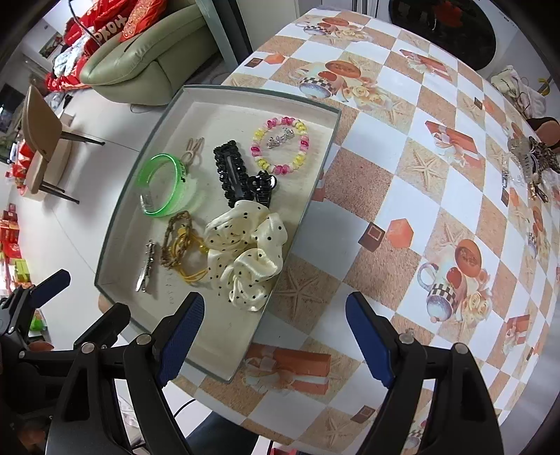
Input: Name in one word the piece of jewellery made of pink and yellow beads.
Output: Bracelet
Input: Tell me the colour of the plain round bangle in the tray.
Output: The plain round bangle is green.
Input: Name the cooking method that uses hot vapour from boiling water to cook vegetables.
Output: Steaming
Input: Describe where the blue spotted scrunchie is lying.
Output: The spotted scrunchie is cream rather than blue, and it is lying in the tray.
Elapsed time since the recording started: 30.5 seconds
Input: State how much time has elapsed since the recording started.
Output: 30.5 seconds
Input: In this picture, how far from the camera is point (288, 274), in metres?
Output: Roughly 0.206 meters.
